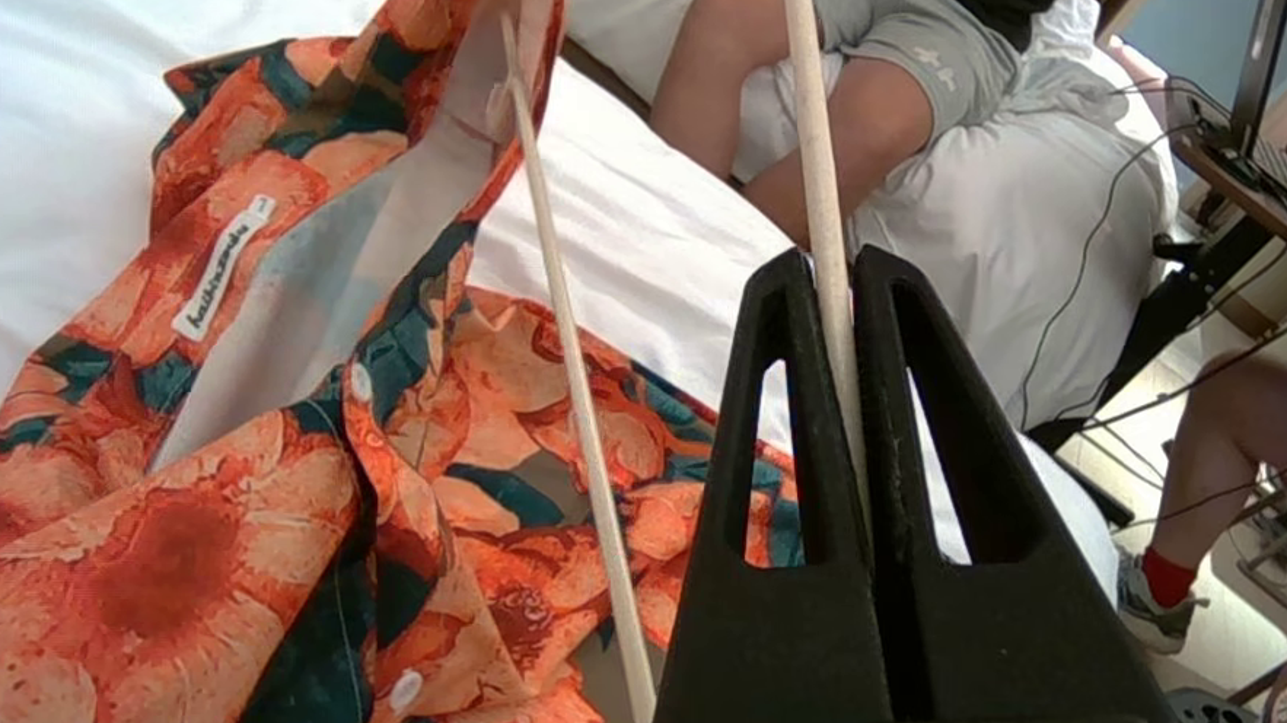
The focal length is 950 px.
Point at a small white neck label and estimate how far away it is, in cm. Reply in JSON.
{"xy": [203, 305], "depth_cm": 30.8}
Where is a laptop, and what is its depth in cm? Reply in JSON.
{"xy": [1233, 140], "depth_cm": 110.7}
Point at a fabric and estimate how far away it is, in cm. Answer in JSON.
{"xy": [889, 16], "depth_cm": 130.4}
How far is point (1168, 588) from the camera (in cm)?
153.1
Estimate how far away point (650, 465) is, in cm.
45.5
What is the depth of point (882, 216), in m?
1.285
